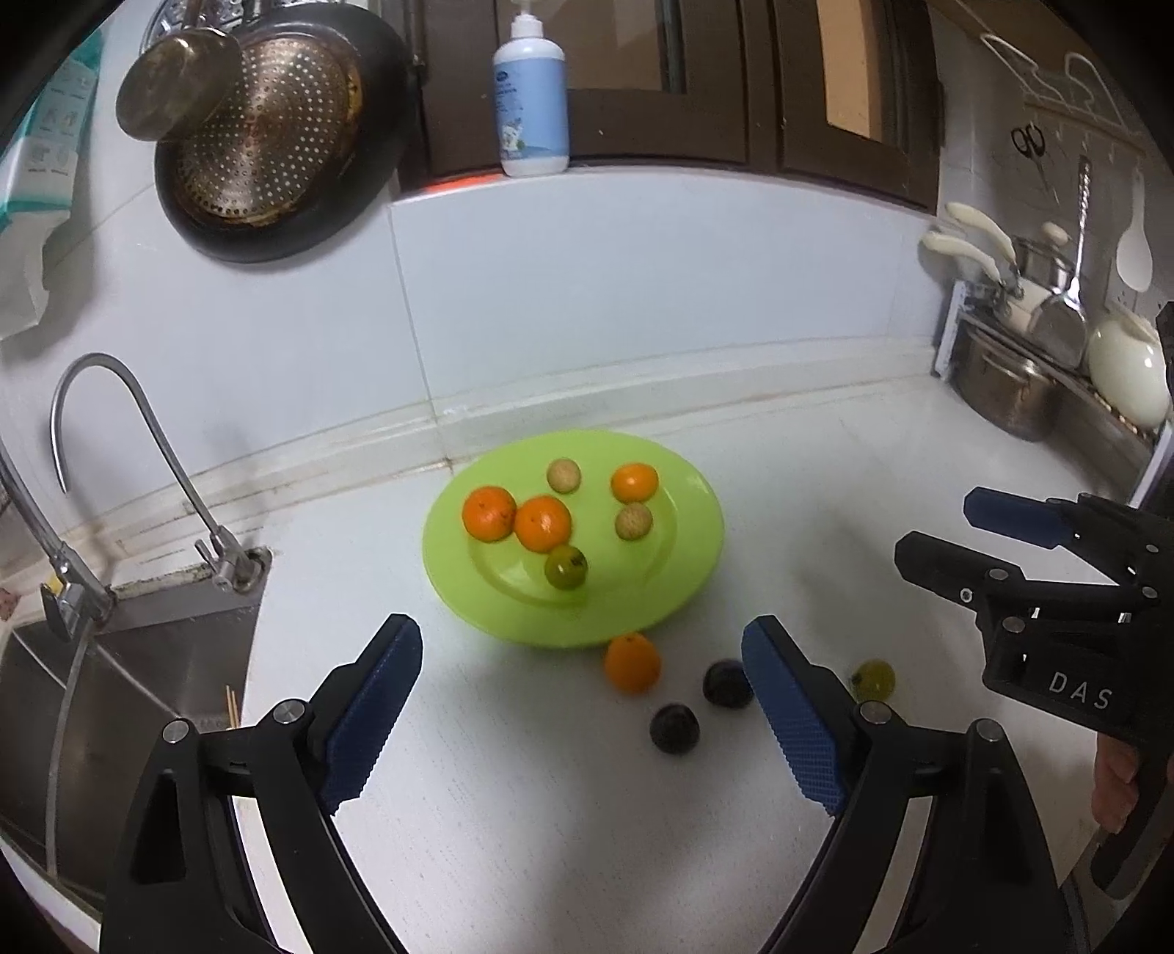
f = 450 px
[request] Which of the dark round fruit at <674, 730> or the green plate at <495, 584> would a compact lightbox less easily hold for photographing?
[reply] the green plate
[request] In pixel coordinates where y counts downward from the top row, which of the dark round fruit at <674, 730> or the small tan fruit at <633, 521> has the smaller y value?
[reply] the small tan fruit
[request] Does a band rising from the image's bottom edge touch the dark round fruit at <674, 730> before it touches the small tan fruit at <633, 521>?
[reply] yes
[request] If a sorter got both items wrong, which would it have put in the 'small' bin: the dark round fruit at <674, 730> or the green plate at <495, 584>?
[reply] the green plate
